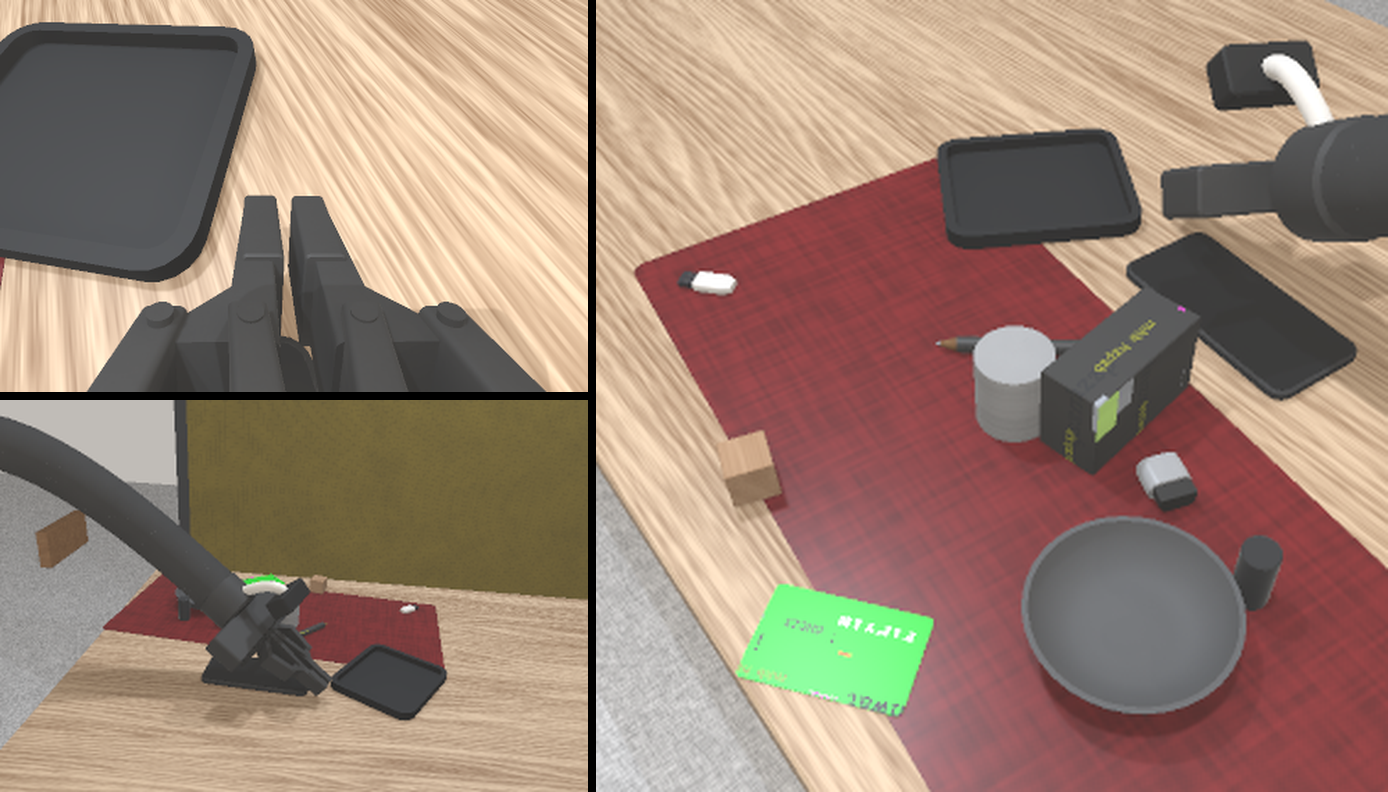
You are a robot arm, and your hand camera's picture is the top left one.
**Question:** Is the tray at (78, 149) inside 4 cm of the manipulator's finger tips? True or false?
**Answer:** false

